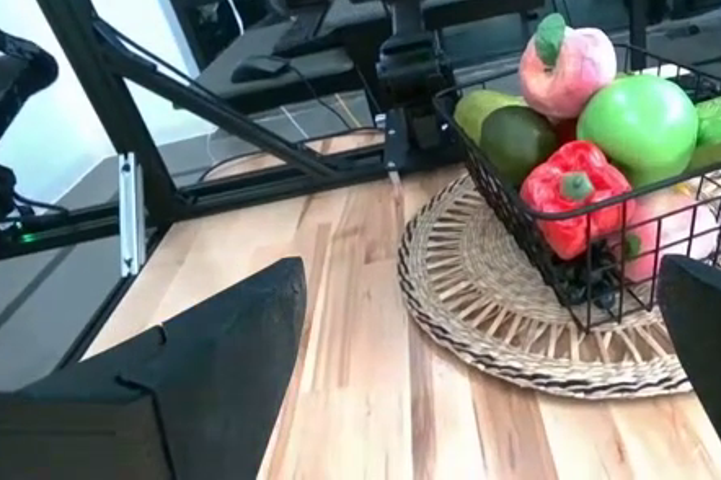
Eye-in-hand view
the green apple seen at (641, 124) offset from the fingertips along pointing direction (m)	0.246
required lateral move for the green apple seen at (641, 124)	right
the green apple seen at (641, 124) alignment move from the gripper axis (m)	right 0.123 and down 0.029
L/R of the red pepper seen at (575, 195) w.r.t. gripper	right
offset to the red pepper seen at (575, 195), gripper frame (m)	right 0.075, down 0.068 and forward 0.217
